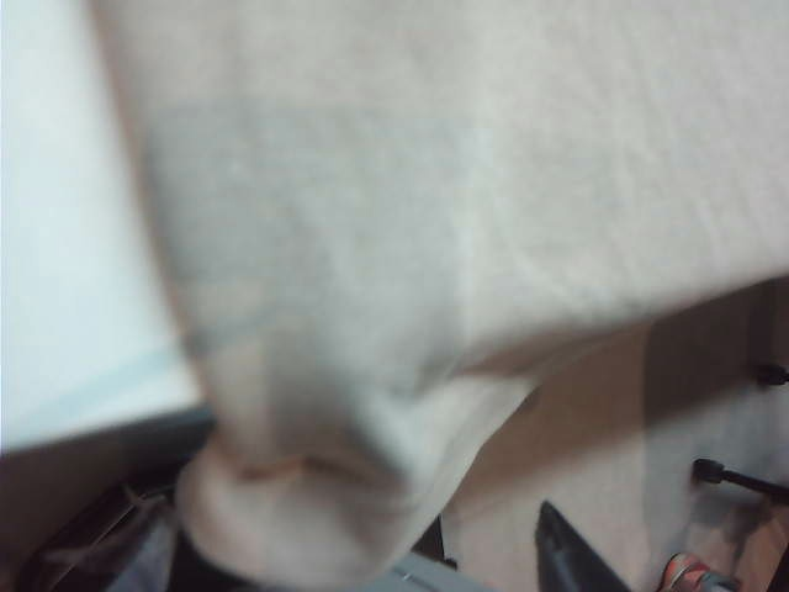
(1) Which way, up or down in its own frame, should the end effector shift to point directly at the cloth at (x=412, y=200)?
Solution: Up
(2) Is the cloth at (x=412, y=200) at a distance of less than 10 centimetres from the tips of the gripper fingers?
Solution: Yes
